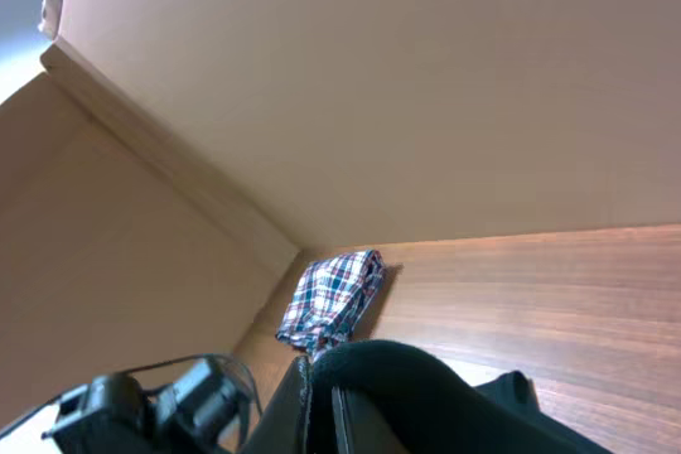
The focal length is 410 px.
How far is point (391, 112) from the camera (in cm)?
58.6
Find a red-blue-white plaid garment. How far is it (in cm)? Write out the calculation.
Location: (341, 279)
Endpoints: (301, 347), (358, 252)
Size in the image = sqrt((358 - 301)^2 + (347 - 252)^2) = 111 px
True size ≈ 21.7 cm
Depth = focal length * true size / size in the image = 410 * 21.7 / 111 = 80.2 cm
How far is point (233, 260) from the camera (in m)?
1.099
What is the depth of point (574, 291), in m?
0.524
